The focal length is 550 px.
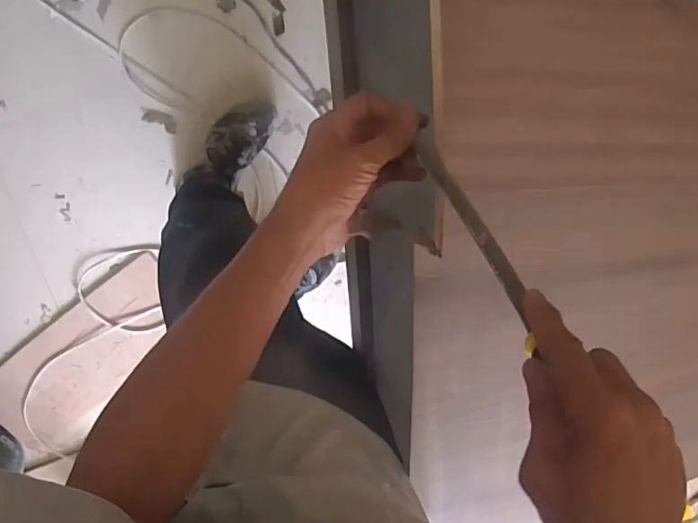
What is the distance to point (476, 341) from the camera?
0.47 metres

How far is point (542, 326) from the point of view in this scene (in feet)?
0.94

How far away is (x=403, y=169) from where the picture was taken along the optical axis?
0.45m

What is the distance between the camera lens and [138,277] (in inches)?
49.15

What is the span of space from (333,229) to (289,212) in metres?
0.04

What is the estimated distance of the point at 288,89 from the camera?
3.843 feet

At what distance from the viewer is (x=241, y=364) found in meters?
0.37

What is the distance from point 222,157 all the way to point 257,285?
2.521 ft

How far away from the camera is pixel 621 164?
0.43 meters

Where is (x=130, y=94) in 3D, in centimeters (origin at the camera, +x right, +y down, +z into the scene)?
(-44.5, -37.2, 105.5)

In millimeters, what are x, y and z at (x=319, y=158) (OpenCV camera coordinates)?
(-21, -76, 397)

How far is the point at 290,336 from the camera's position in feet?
3.35

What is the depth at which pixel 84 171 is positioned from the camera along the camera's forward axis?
1.11 metres

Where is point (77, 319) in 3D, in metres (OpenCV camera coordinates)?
(-0.667, 0.116, 1.235)
